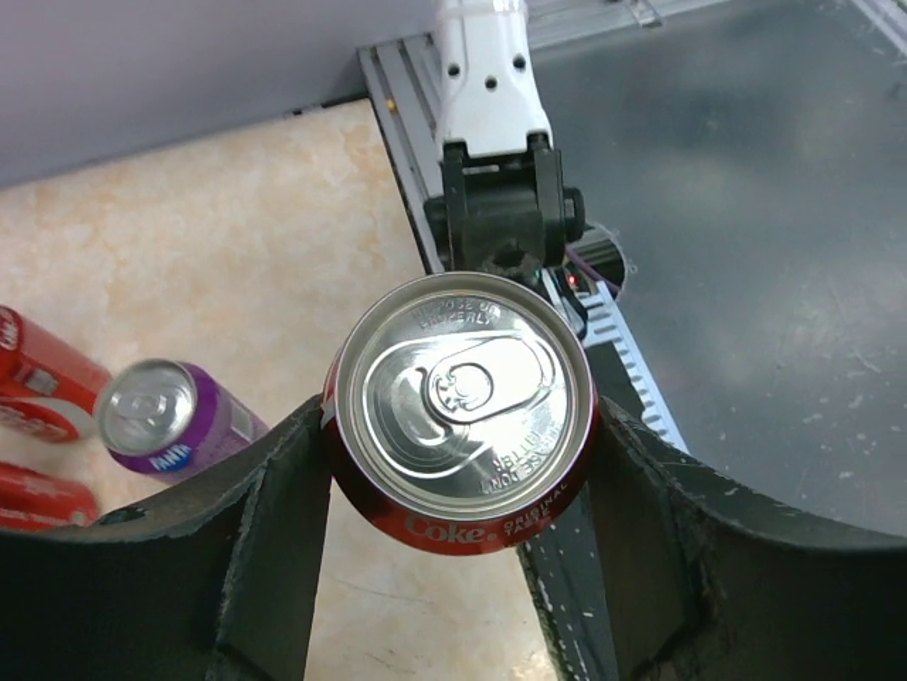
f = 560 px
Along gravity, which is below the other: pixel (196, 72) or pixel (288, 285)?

pixel (288, 285)

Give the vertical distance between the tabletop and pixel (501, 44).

184 millimetres

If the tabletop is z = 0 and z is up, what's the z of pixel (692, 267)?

0 millimetres

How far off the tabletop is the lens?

384 millimetres

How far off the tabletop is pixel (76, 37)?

79 millimetres

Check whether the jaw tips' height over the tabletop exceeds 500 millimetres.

no

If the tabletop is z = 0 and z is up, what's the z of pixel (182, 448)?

104 millimetres

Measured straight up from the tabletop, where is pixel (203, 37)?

54 millimetres

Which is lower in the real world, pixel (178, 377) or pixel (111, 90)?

pixel (111, 90)

